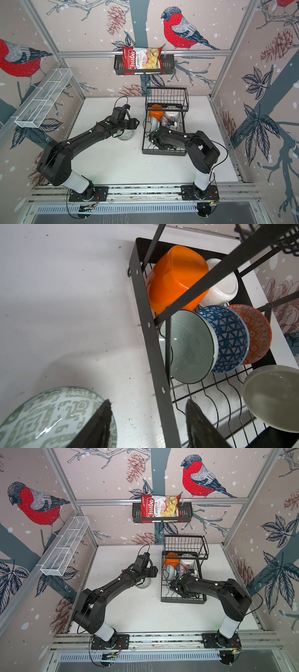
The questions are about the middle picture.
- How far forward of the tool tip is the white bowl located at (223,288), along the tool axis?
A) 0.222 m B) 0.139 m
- A
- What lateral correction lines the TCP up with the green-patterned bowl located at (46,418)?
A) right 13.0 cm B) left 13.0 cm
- B
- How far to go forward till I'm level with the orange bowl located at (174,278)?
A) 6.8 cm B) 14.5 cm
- B
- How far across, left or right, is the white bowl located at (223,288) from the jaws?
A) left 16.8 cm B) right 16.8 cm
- B
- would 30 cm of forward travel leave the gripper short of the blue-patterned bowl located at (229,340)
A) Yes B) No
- B
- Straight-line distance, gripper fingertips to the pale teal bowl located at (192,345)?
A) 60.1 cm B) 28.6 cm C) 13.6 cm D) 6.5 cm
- C
